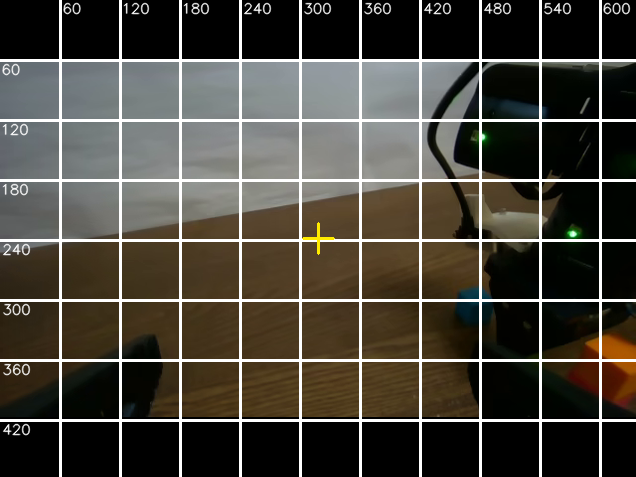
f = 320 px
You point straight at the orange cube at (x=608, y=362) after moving 199 mm right and 100 mm down.
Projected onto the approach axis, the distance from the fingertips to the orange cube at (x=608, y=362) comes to 101 mm.
